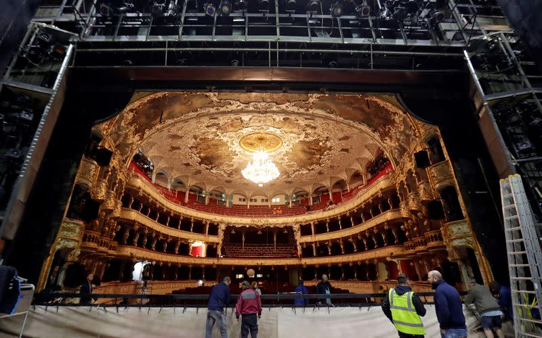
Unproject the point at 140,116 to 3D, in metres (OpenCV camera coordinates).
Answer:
(-5.05, -2.02, 9.99)

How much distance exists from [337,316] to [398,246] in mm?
11096

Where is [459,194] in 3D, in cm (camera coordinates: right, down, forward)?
(424, 58, 580)

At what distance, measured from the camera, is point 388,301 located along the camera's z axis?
3.21 m

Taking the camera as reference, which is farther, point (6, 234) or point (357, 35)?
point (357, 35)

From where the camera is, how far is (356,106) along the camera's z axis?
10469mm

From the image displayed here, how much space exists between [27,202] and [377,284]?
56.4 feet

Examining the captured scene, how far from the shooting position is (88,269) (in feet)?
32.2

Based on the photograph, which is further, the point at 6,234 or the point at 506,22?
the point at 506,22

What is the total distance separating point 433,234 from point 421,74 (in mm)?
6129

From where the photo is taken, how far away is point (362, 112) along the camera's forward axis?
1068 cm

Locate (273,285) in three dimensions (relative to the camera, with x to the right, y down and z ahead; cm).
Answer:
(14, 692, 1530)

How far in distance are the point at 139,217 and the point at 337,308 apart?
13.0 m

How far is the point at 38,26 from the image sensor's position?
5250 mm

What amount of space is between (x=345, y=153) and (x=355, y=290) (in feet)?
30.5

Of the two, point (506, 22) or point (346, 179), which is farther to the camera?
point (346, 179)

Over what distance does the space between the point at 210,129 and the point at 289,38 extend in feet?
28.0

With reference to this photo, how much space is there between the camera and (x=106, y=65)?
19.5 feet

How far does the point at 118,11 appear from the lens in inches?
230

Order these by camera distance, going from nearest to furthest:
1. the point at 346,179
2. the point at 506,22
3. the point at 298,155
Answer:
the point at 506,22 < the point at 298,155 < the point at 346,179

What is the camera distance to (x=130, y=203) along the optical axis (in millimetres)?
14547

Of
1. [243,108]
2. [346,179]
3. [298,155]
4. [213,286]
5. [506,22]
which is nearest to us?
[213,286]

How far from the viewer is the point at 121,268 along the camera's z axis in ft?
45.6
